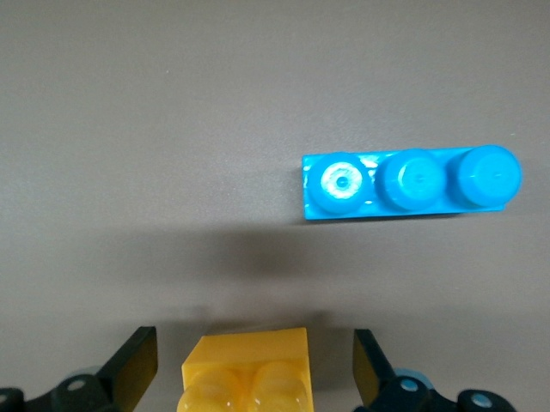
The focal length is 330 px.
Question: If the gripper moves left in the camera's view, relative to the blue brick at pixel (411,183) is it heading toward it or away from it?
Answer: Away from it

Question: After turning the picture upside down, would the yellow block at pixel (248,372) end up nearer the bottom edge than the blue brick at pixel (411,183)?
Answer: No

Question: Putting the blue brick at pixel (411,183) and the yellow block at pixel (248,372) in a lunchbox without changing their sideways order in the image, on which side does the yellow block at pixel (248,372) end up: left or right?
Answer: Left

